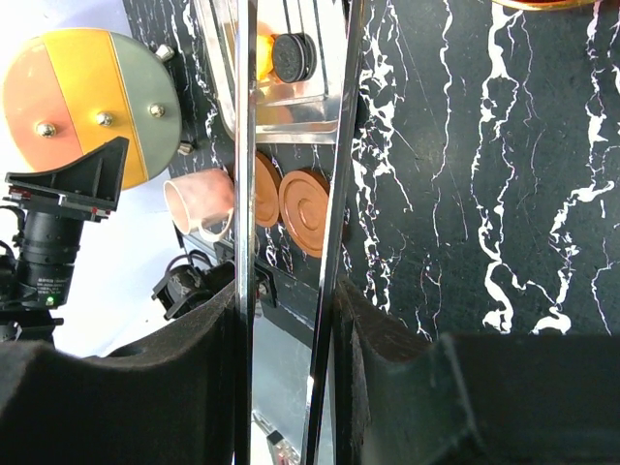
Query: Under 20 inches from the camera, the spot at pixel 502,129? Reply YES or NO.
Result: YES
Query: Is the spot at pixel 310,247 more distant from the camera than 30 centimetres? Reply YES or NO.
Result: YES
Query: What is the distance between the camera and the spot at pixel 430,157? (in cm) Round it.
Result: approx. 31 centimetres
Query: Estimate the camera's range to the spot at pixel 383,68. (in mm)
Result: approx. 313 millimetres
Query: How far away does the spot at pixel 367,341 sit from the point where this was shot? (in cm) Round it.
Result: approx. 8 centimetres
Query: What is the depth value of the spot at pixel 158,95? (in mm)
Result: approx. 582 millimetres
